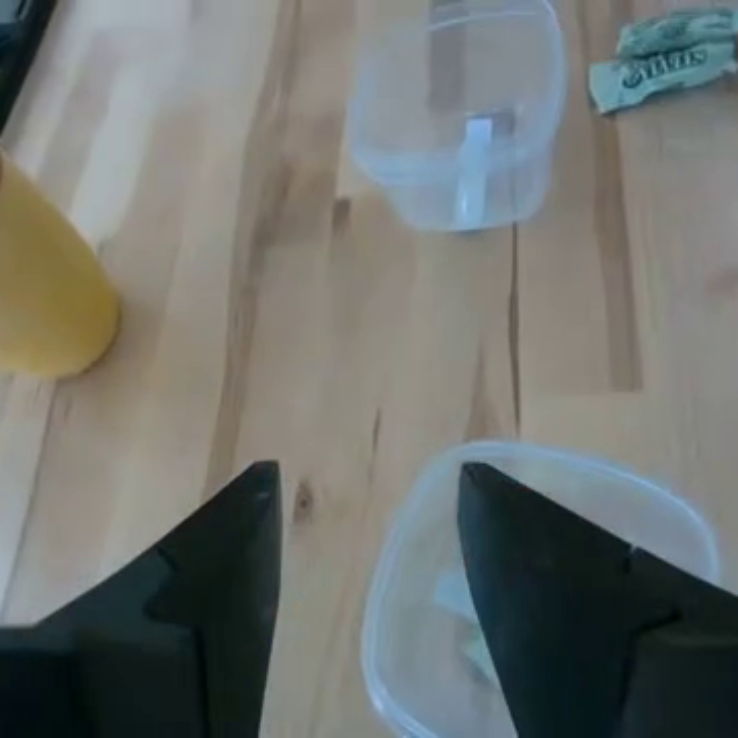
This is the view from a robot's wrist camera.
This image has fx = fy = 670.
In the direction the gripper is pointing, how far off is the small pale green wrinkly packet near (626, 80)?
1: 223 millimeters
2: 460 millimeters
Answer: 1
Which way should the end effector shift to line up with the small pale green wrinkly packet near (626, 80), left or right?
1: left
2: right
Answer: 2
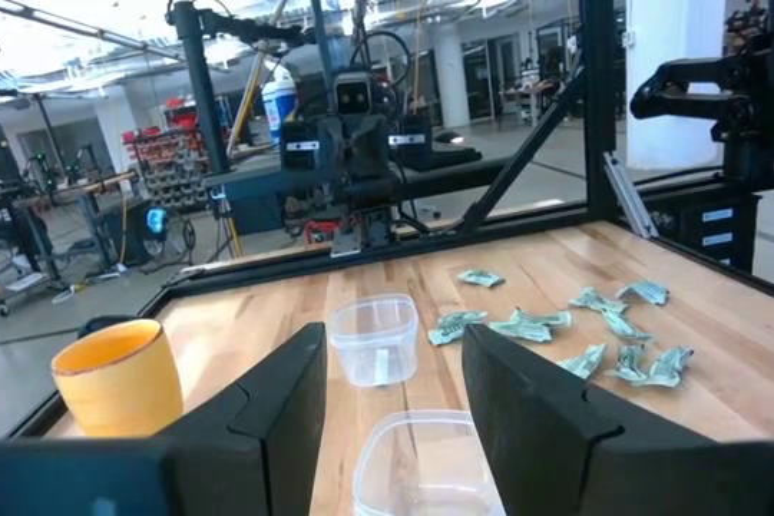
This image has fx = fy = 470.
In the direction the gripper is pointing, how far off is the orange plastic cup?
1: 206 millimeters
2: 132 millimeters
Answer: 1
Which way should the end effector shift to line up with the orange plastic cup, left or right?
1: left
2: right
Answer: 1
